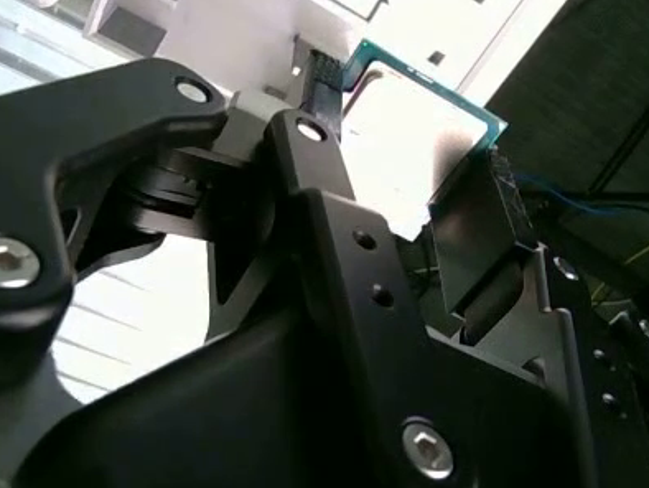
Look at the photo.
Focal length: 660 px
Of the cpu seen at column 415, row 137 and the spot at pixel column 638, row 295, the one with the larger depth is the spot at pixel column 638, row 295.
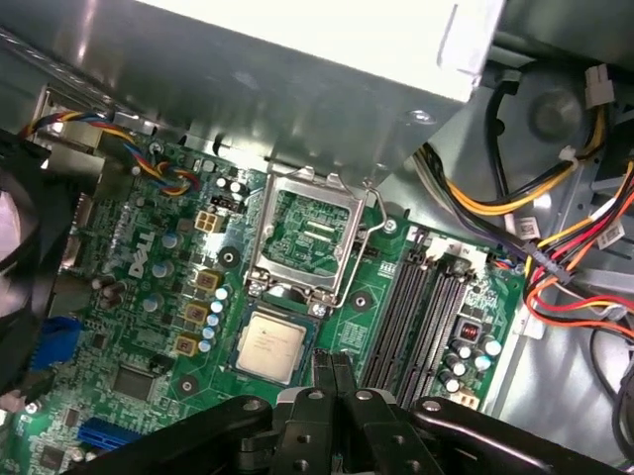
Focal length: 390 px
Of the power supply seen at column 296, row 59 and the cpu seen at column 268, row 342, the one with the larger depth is the cpu.
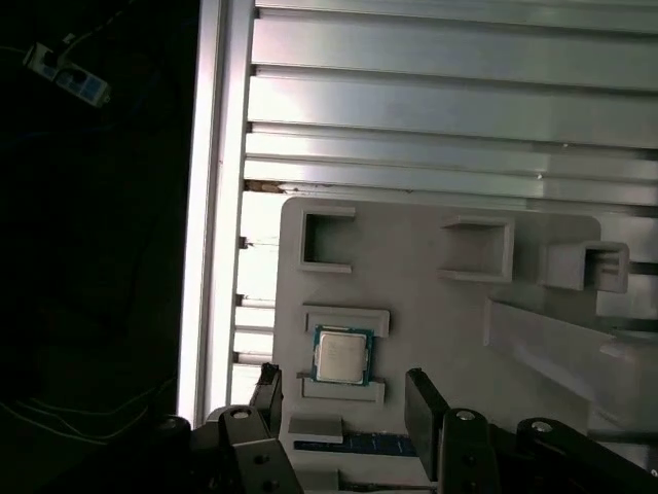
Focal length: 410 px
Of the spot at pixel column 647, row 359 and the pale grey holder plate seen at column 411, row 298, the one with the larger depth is the pale grey holder plate seen at column 411, row 298.
